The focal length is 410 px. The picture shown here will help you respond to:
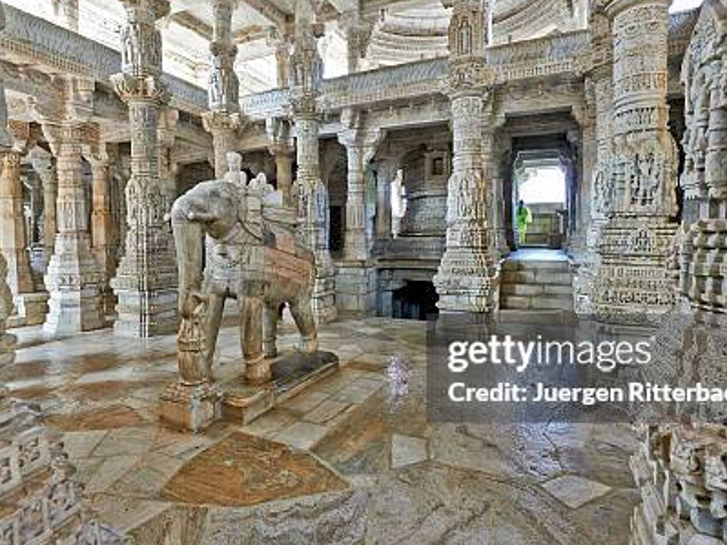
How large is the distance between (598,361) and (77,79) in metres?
10.2

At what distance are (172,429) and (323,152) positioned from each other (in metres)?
11.9

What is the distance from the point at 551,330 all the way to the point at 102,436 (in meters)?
6.94

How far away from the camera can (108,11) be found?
40.8 ft

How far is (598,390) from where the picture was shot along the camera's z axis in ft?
15.6

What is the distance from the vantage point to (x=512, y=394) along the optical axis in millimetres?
4784

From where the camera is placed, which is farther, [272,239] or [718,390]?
[272,239]

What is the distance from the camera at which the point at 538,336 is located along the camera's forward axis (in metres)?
7.37

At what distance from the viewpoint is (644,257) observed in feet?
15.2

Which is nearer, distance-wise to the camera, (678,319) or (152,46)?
(678,319)

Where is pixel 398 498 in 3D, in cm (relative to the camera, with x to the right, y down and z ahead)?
(20, 148, 285)

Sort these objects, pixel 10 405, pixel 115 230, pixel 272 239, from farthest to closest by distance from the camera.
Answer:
pixel 115 230, pixel 272 239, pixel 10 405

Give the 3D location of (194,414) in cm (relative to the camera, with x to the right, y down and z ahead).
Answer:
(-153, 126, 362)

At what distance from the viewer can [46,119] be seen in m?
7.87

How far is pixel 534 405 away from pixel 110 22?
1652 centimetres

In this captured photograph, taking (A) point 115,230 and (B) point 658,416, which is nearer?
(B) point 658,416

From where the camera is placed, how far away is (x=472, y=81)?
22.2 ft

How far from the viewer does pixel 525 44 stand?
885cm

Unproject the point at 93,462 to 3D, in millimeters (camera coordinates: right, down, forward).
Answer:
(-2104, 1460, 3097)

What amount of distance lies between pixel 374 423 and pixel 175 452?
174 cm

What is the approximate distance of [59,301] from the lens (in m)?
8.15

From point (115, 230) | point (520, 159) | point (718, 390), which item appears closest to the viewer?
point (718, 390)

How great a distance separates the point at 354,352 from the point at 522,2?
1275 cm
